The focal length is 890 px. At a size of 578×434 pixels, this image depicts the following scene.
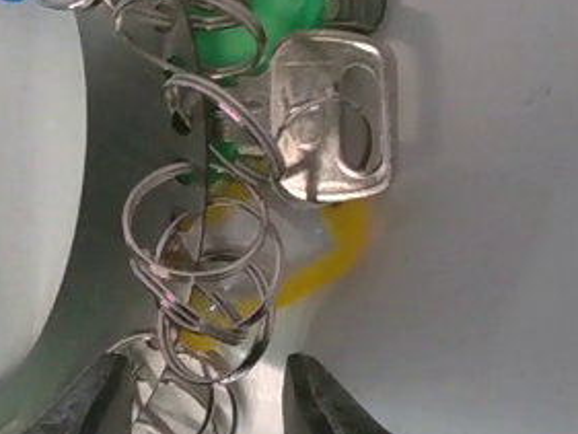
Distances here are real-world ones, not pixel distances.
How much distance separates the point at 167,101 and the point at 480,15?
0.163 feet

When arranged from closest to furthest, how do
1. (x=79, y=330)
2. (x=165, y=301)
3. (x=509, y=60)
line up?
(x=509, y=60) < (x=165, y=301) < (x=79, y=330)

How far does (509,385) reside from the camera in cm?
13.5

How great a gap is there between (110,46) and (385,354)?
2.69 inches

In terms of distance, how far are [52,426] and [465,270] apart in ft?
0.21

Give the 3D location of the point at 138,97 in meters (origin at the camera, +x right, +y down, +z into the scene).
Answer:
(-0.025, -0.020, 0.147)

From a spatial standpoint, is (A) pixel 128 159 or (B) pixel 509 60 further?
(A) pixel 128 159

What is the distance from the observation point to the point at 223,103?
0.432ft

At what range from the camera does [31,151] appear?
16.6 cm

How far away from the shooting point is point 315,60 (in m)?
0.13

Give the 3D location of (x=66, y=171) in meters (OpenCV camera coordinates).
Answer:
(-0.042, -0.008, 0.163)

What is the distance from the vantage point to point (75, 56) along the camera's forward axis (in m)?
0.16

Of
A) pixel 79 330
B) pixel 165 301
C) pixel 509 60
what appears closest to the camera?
pixel 509 60

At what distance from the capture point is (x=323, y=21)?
0.431 feet

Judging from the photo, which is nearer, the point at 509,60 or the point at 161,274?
the point at 509,60

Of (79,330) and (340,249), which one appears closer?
(340,249)

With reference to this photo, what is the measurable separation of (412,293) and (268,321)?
2.4cm

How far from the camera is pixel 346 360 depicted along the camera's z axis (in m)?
0.15

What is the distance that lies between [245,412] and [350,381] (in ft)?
0.07

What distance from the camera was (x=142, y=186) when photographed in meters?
0.15

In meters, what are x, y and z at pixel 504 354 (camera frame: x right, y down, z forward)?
(0.032, 0.021, 0.134)

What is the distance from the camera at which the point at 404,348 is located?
14.2 cm

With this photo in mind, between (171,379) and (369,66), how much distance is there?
0.07 m
